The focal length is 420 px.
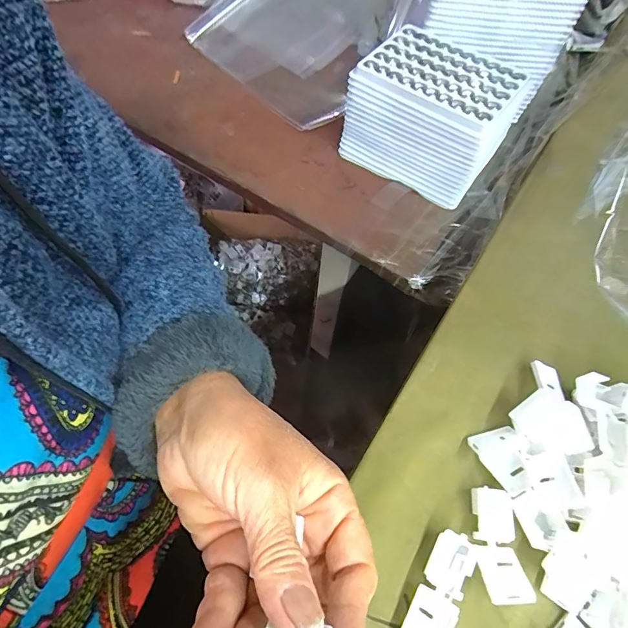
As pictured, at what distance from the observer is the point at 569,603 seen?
20.5 cm

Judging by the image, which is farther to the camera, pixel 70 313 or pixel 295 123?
pixel 295 123

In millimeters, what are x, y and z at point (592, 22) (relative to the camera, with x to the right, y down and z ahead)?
(318, -333, 479)

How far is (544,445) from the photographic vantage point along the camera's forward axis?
229 millimetres

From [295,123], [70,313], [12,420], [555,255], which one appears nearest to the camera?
[12,420]

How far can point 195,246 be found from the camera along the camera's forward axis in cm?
31.9

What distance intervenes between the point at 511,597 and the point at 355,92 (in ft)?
1.20

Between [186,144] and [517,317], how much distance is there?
0.34 m

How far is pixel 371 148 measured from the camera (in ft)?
1.29

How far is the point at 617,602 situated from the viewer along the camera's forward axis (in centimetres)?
19.6

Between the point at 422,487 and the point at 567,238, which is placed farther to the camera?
the point at 567,238

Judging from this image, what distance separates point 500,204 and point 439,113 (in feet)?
0.33

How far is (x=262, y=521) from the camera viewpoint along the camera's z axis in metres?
0.17

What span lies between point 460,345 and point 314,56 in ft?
1.26

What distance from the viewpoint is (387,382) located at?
34.94 inches

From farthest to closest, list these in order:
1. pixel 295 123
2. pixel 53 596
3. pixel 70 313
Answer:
1. pixel 295 123
2. pixel 53 596
3. pixel 70 313

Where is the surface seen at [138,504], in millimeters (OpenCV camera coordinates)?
(-133, 145, 318)

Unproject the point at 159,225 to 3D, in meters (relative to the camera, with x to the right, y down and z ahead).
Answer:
(-0.115, -0.066, 0.315)

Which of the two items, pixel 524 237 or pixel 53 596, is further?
pixel 524 237

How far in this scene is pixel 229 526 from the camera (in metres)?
0.20

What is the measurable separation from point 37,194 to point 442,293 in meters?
0.28

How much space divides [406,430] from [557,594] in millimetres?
104

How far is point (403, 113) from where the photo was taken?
348 mm
